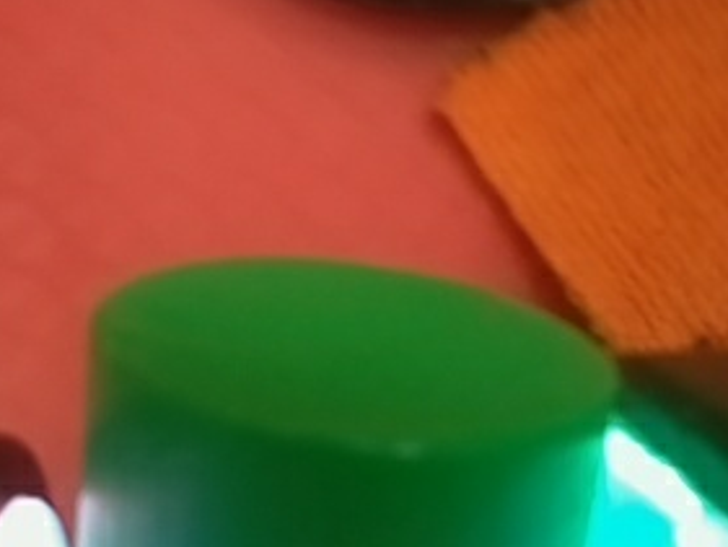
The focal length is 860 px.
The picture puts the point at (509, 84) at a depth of 12.4 cm.
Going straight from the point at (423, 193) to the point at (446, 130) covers 1.0 cm.
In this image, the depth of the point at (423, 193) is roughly 12.9 cm.
